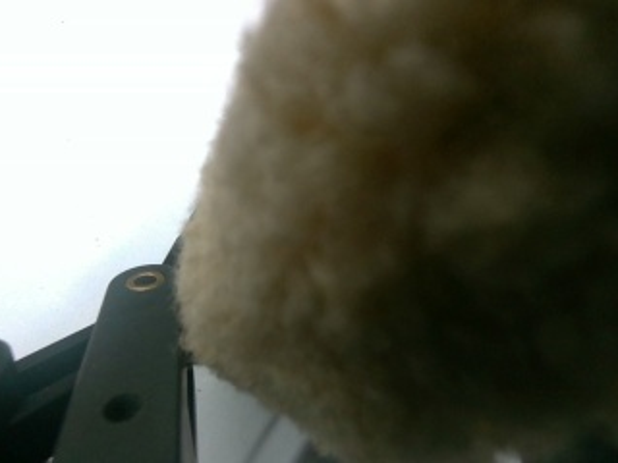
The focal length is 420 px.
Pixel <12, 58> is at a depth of 162 millimeters.
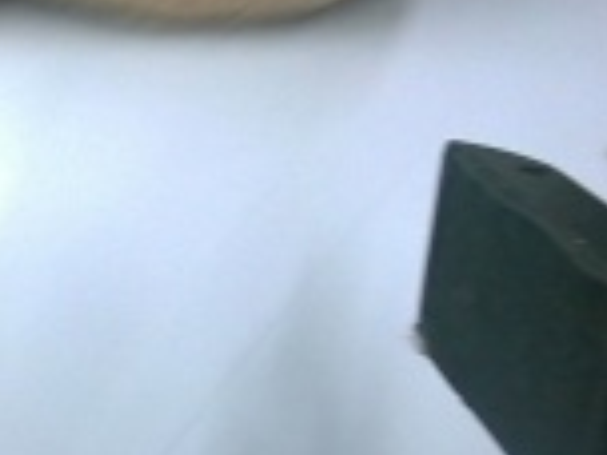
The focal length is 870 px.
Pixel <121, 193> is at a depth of 180 millimeters.
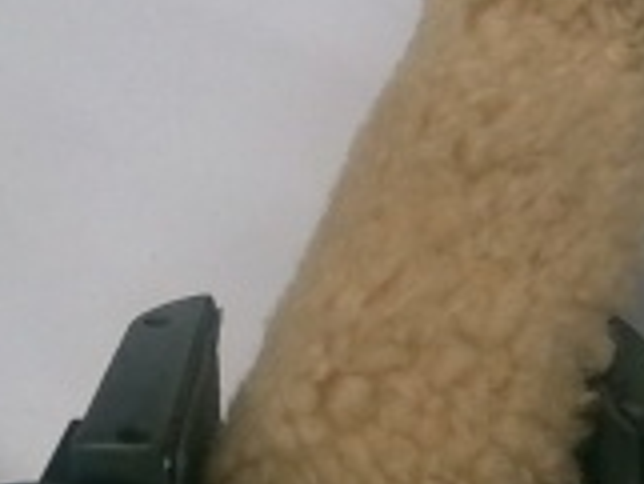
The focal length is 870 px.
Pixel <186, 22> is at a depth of 268 millimeters.
